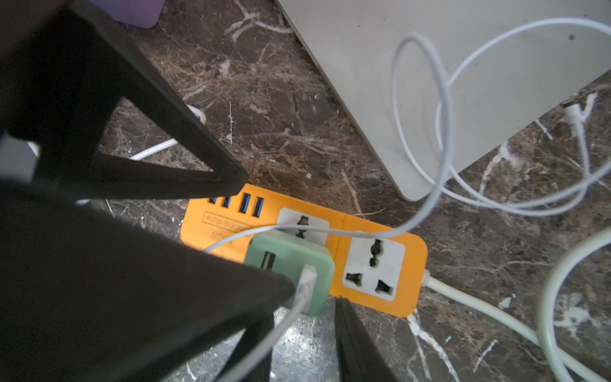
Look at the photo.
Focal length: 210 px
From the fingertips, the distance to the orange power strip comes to 8 centimeters.
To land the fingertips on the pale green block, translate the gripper 0 centimeters left, 2 centimeters up and 1 centimeter forward.
